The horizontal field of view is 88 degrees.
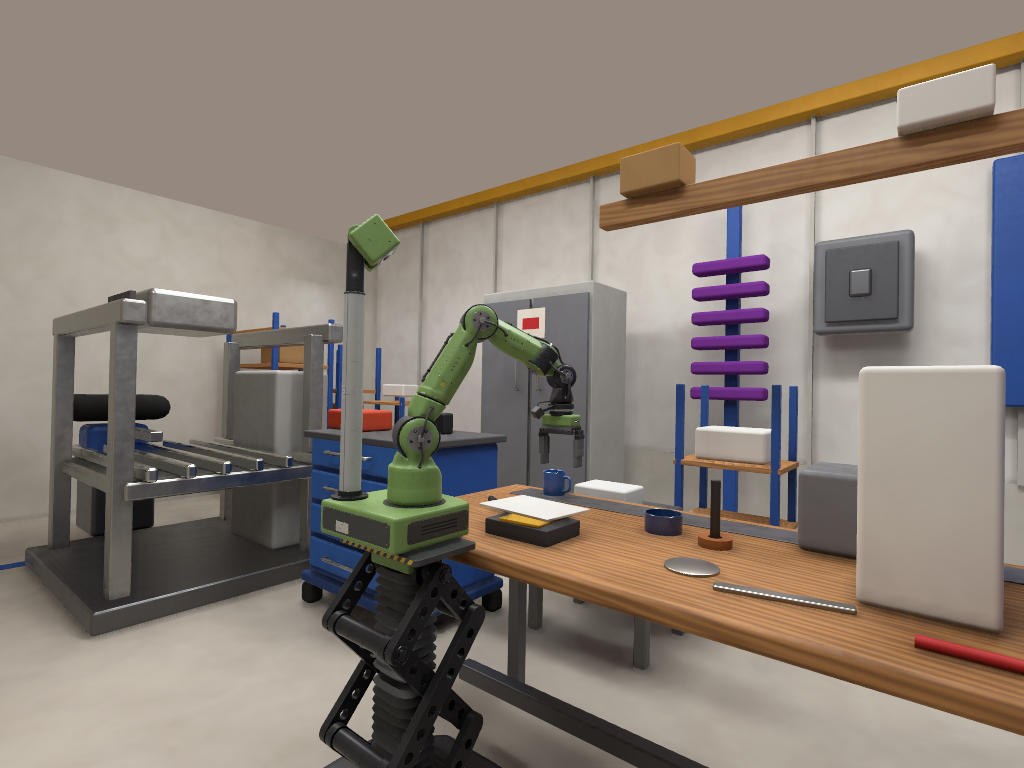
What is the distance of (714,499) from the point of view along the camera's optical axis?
1454 millimetres

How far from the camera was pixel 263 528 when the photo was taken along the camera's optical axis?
3.669 metres

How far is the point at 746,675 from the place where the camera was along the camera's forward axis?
2.362 metres

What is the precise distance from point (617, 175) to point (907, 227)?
2513mm

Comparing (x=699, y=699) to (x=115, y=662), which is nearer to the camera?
(x=699, y=699)

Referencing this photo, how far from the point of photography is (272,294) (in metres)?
6.512

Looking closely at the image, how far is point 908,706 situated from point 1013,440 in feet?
7.589

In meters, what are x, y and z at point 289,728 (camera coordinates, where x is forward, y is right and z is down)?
(1.936, -0.810, 1.254)

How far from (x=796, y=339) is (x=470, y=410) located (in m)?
3.640

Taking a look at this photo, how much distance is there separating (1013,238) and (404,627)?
4.325 meters

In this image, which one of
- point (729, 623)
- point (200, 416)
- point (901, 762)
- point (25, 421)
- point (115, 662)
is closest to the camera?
point (729, 623)

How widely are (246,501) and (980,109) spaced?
4298 millimetres

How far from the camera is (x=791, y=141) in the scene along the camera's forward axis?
4322mm

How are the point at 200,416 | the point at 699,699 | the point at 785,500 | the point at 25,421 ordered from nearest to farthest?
1. the point at 699,699
2. the point at 785,500
3. the point at 25,421
4. the point at 200,416

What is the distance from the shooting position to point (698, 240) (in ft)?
15.693

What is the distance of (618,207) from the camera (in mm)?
2228

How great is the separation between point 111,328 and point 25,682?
64.69 inches

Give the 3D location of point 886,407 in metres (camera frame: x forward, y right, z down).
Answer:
(1.043, 0.734, 0.046)

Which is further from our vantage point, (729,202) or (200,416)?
(200,416)

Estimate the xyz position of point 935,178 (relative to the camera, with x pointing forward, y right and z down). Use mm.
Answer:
(3738, 2977, -1444)

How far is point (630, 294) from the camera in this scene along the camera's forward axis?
5.193 meters

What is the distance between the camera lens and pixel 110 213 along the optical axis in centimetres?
523.8

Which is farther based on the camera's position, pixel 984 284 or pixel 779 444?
pixel 984 284
